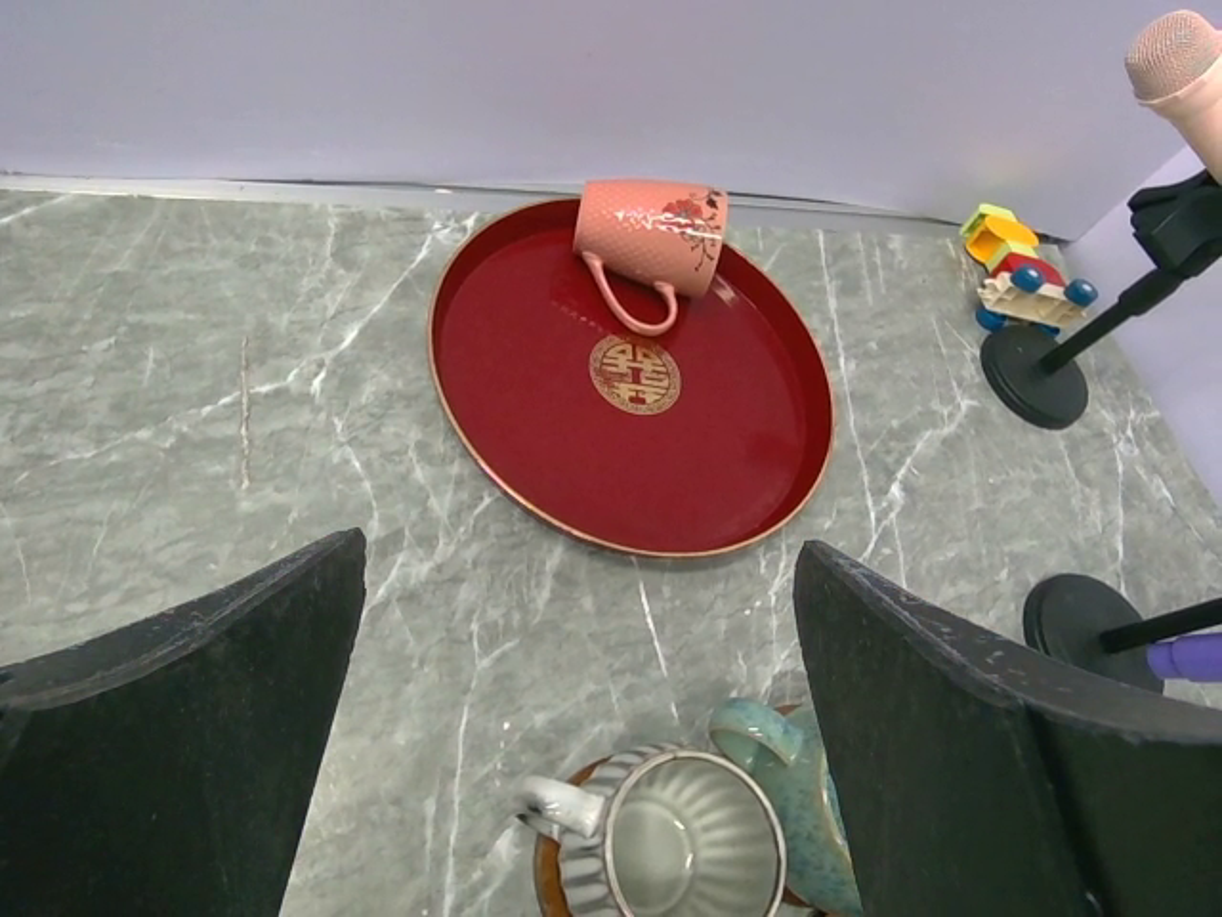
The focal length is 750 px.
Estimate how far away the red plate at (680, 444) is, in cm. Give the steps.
Physical size ≈ 29.7 cm
Edge pixels: (431, 325), (830, 445)
Apparent size = √((830 - 431)² + (445 - 325)²) = 417 px
Depth = focal length × physical size / apparent size = 750 × 29.7 / 417 = 53.4 cm
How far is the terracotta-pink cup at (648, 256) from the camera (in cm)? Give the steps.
Physical size ≈ 10.3 cm
Edge pixels: (575, 244), (714, 267)
Apparent size = √((714 - 575)² + (267 - 244)²) = 141 px
Depth = focal length × physical size / apparent size = 750 × 10.3 / 141 = 54.8 cm
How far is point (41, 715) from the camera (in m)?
0.07
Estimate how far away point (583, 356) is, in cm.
54.1
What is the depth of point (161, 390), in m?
0.44
